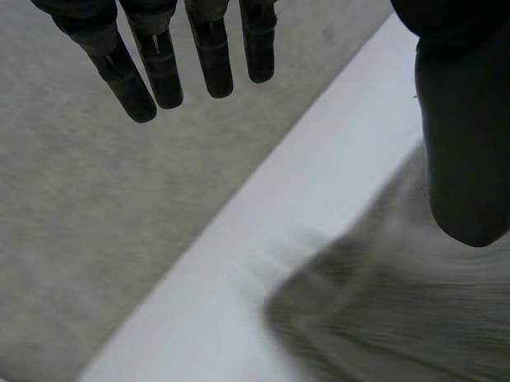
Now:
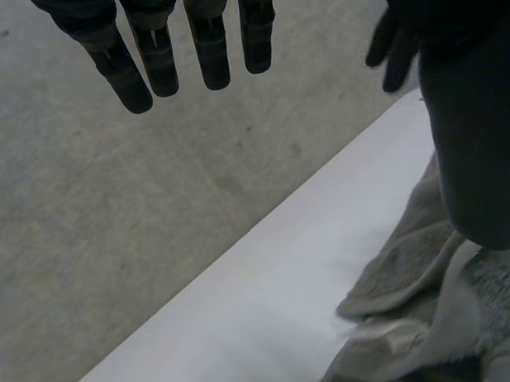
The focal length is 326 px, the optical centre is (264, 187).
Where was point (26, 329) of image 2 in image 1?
[96, 249]
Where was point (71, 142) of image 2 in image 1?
[87, 59]
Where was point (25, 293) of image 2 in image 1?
[85, 218]
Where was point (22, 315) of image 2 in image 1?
[89, 237]
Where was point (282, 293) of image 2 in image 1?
[341, 177]
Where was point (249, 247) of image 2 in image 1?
[293, 146]
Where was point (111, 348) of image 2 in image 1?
[176, 259]
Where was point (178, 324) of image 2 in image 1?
[236, 227]
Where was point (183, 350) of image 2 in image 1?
[246, 248]
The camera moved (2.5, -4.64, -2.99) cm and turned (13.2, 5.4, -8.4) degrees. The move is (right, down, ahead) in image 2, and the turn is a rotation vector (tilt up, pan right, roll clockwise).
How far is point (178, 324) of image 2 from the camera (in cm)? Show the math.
In image 1: (236, 227)
Lens distortion: small
With the camera's turn undone = (236, 227) rotated by (-13.2, -5.4, 8.4) degrees = (190, 300)
Shift in y = 300 - 324 = -24 px
Pixels from centre = 300 - 187 = 113 px
Depth = (focal length · move down - pixels from centre · move ahead) / shift = (326 · (-4.64) - 113 · (-2.99)) / (-24) = (-1512.64 - (-337.87)) / (-24) = -1174.77 / (-24) = 48.9 cm
